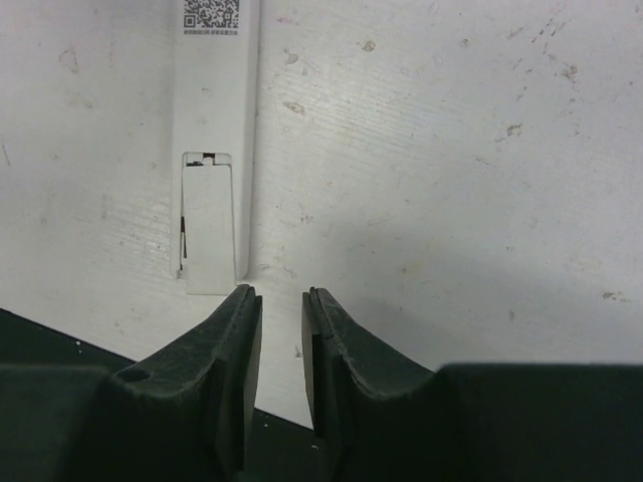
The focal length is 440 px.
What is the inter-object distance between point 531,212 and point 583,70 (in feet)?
0.217

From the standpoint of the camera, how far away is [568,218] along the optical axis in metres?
0.211

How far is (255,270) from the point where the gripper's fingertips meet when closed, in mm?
79

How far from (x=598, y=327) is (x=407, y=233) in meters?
0.101

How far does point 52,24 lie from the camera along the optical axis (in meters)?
0.216

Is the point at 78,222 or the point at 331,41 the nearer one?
the point at 331,41

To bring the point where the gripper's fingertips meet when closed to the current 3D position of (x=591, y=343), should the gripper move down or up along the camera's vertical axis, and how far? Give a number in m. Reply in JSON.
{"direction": "down", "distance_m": 0.031}

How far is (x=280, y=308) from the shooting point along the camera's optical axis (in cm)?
22.6

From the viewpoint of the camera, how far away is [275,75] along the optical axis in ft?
0.695

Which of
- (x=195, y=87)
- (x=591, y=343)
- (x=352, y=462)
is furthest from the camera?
(x=591, y=343)

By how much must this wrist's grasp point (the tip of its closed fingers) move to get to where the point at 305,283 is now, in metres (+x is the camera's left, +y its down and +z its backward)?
(-0.006, 0.004, -0.075)

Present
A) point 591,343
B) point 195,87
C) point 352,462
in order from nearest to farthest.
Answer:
point 352,462 → point 195,87 → point 591,343

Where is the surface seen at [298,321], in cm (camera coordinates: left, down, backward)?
(1.2, 4.2, -22.6)

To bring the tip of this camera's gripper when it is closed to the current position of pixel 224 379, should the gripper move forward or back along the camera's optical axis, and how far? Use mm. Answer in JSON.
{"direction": "back", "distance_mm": 69}

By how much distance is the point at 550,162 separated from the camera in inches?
8.21

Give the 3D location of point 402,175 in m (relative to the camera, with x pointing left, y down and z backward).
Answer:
(-0.038, -0.032, -0.214)

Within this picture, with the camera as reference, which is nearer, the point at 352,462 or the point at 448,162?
the point at 352,462

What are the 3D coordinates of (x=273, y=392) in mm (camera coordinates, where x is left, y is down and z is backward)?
(26, 81, -232)

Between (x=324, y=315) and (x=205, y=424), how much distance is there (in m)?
0.055

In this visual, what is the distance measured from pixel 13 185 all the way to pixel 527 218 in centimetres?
26.9

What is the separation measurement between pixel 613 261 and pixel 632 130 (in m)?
0.060

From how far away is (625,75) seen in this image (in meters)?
0.202

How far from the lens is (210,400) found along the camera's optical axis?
0.220 ft

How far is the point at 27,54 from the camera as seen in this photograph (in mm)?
219

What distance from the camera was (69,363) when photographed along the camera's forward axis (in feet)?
0.786

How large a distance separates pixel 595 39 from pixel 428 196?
0.099 metres
